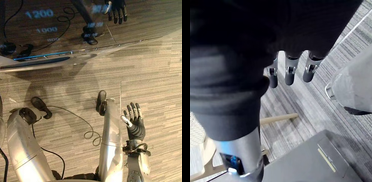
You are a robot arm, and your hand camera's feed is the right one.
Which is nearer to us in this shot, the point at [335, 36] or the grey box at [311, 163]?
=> the point at [335, 36]
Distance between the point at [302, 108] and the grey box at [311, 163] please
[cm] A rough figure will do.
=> 31 centimeters
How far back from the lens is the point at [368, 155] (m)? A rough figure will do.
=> 0.43 meters
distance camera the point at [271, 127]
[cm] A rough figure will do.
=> 81 centimeters
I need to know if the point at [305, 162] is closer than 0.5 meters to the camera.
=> yes
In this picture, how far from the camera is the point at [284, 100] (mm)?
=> 721 millimeters
